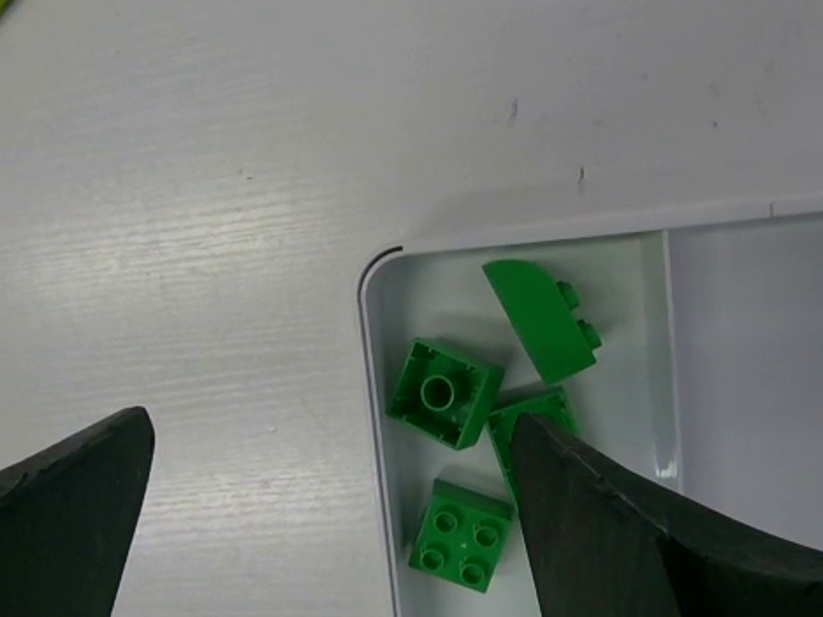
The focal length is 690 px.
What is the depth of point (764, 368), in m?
0.254
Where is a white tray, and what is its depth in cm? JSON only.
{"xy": [744, 384], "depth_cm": 25.6}
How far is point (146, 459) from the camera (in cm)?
15.2
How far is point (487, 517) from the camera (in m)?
0.262
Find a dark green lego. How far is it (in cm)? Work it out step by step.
Location: (466, 524)
Edges: (445, 580), (476, 495)
Apparent size = √((476 - 445)² + (580 - 495)²) = 90 px
Real size ≈ 3.4 cm
Distance = focal length × real size / apparent size = 690 × 3.4 / 90 = 26.1 cm
